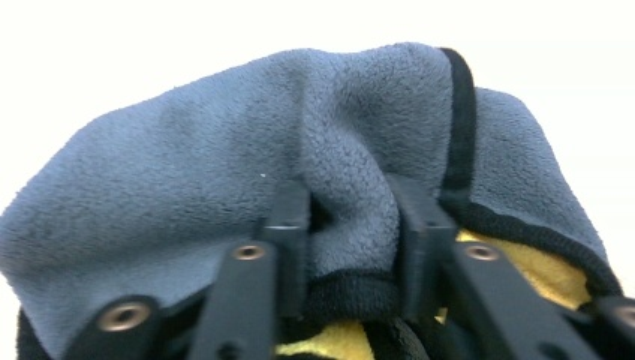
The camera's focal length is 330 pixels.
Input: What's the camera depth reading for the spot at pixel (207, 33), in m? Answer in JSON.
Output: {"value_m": 0.237}
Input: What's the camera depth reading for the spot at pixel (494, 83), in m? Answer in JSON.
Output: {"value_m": 0.199}
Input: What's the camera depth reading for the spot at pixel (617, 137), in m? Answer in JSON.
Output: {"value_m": 0.173}
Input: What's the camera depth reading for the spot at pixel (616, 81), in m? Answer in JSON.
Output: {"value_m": 0.195}
